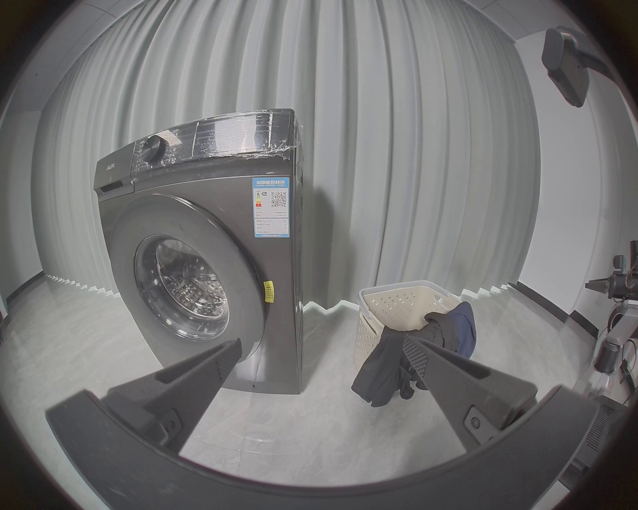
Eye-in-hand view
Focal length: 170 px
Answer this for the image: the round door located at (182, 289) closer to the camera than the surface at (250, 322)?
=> Nope
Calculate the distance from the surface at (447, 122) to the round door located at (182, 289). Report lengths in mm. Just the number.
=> 1478
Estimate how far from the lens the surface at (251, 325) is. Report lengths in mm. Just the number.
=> 349
